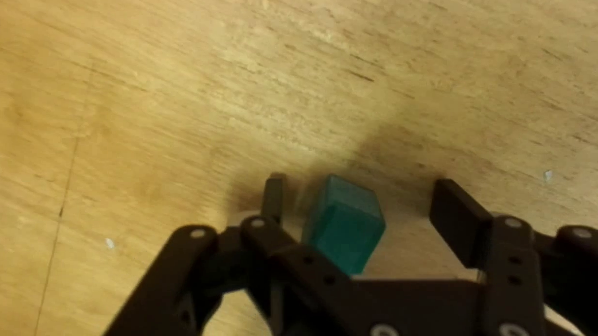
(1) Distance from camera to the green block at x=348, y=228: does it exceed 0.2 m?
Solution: no
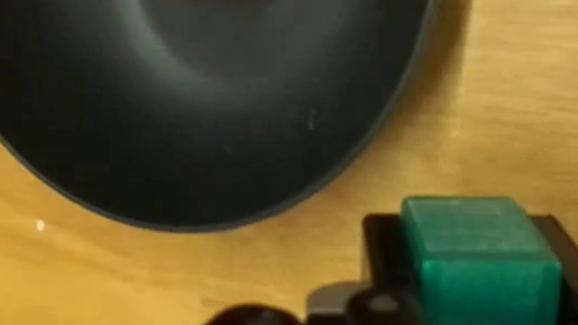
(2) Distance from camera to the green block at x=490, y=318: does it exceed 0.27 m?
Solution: no
